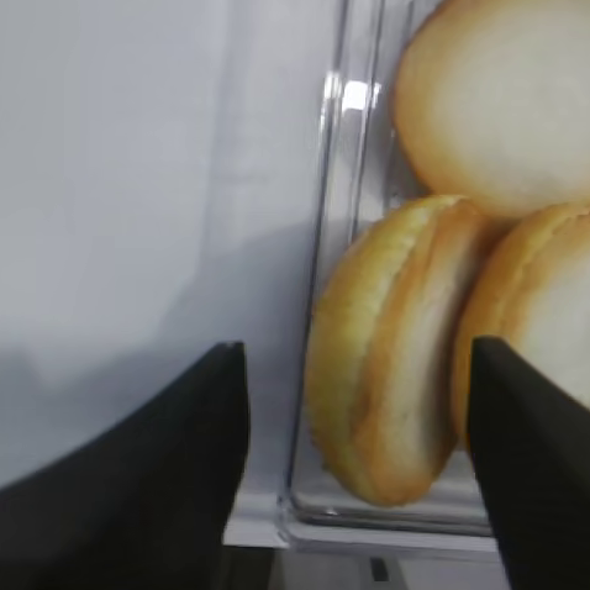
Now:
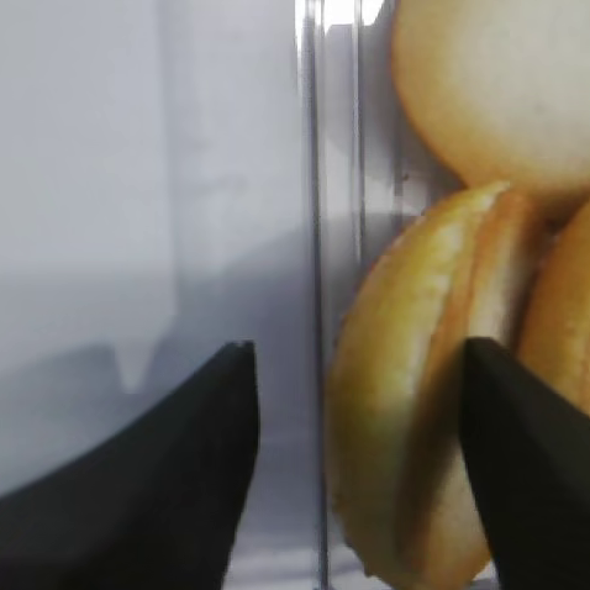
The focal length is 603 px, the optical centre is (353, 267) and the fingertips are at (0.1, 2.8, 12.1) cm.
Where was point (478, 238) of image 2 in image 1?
[440, 221]
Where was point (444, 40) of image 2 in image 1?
[432, 88]
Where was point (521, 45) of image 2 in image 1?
[488, 100]
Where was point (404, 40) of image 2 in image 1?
[403, 84]
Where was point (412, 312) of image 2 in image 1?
[385, 256]
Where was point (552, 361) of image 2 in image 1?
[479, 320]
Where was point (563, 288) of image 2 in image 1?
[495, 271]
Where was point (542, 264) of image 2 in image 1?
[486, 262]
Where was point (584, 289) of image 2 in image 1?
[509, 271]
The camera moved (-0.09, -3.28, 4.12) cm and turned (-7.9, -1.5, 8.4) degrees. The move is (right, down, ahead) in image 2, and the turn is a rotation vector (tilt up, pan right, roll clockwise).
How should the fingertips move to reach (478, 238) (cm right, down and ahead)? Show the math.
In image 1: (440, 221)
Lens distortion: small
Corrected for the turn = (440, 221) rotated by (7.9, 1.5, -8.4) degrees = (444, 122)
Parallax in y = 122 − 238 = -116 px
Pixels from centre = 122 − 267 = -145 px
Depth = (focal length × move down − pixels from centre × move ahead) / parallax = (603 × (-3.28) − (-145) × 4.12) / (-116) = (-1977.84 − (-597.4)) / (-116) = -1380.44 / (-116) = 11.9 cm
Right of the camera = (x − centre x) × depth / focal length = (478 − 353) × 11.9 / 603 = 2.5 cm
Down from the camera = (y − centre y) × depth / focal length = (238 − 267) × 11.9 / 603 = -0.6 cm
From the fingertips = (right, down, depth) − fingertips = (2.5, -0.6, 11.9) − (0.1, 2.8, 12.1) = (2.4, -3.4, -0.2) cm
Would the fingertips close on that exact spot? no
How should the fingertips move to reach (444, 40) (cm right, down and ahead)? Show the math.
In image 1: (432, 88)
Lens distortion: small
Corrected for the turn = (432, 88) rotated by (7.9, 1.5, -8.4) degrees = (418, -19)
Parallax in y = -19 − 40 = -59 px
Pixels from centre = -19 − 267 = -286 px
Depth = (focal length × move down − pixels from centre × move ahead) / parallax = (603 × (-3.28) − (-286) × 4.12) / (-59) = (-1977.84 − (-1178.32)) / (-59) = -799.52 / (-59) = 13.6 cm
Right of the camera = (x − centre x) × depth / focal length = (444 − 353) × 13.6 / 603 = 2.1 cm
Down from the camera = (y − centre y) × depth / focal length = (40 − 267) × 13.6 / 603 = -5.1 cm
From the fingertips = (right, down, depth) − fingertips = (2.1, -5.1, 13.6) − (0.1, 2.8, 12.1) = (2.0, -7.9, 1.5) cm
Would the fingertips close on that exact spot? no
